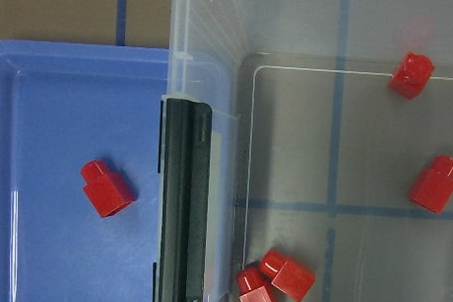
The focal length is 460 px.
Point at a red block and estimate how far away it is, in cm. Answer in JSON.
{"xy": [431, 190], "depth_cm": 44.9}
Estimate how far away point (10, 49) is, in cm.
44.9
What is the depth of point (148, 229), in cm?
49.1
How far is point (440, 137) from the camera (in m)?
0.480
